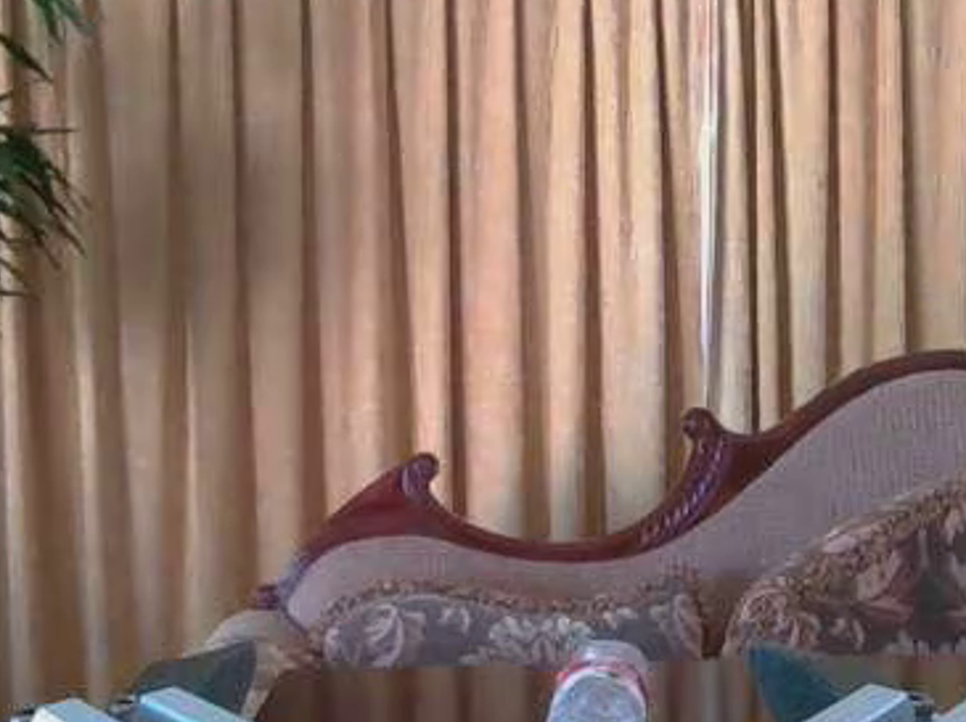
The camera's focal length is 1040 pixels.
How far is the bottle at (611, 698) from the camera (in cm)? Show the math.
True span ≈ 6.7 cm
Opposite edges: (551, 698), (649, 698)
Span in pixels = 649 - 551 = 98 px
Depth = focal length * true span / span in pixels = 1040 * 6.7 / 98 = 71.1 cm
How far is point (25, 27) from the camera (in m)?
2.539
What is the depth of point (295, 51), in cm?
256.5
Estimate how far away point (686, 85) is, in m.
2.567
